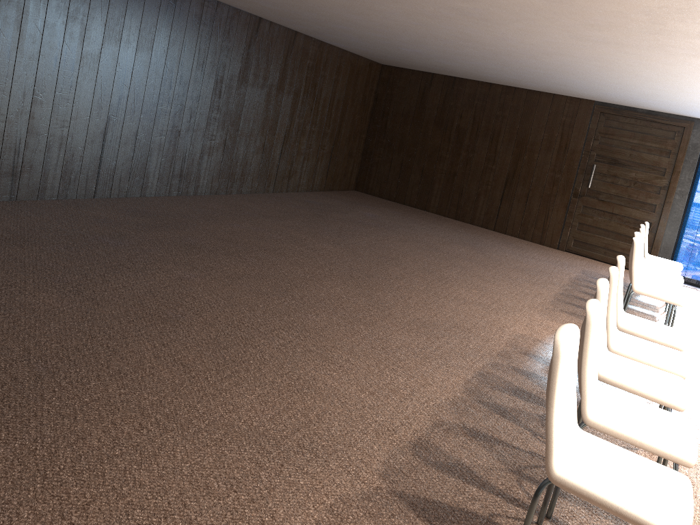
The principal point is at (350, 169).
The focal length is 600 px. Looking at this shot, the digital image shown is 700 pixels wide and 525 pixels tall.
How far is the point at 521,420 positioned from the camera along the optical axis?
3.42 meters

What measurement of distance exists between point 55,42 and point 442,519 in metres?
5.23

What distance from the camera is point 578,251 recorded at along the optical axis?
959 centimetres

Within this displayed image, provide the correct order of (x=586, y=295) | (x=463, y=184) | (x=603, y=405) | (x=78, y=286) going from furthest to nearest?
1. (x=463, y=184)
2. (x=586, y=295)
3. (x=78, y=286)
4. (x=603, y=405)

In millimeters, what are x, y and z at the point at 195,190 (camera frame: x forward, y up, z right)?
(7757, -264, -2005)

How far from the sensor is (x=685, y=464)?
7.73ft

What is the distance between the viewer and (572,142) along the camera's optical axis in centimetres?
963

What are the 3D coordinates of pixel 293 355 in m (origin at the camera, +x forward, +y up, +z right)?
(3.61, -1.12, -0.34)

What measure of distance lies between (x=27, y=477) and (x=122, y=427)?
17.6 inches

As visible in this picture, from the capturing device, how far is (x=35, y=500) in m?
2.04

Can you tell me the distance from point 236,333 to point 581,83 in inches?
227

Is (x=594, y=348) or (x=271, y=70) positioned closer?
(x=594, y=348)

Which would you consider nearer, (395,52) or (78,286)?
(78,286)

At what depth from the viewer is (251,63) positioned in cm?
812

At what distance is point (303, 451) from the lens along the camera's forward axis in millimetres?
2655

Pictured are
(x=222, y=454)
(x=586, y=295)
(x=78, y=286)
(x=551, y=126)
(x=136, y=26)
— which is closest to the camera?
(x=222, y=454)

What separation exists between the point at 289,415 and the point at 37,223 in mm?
3331

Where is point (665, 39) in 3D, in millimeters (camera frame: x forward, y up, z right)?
(4222, 916, 2223)

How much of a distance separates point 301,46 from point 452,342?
5725 millimetres

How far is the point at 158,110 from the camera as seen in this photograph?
22.7 ft

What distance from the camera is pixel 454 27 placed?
5551 mm

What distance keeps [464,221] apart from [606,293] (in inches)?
279
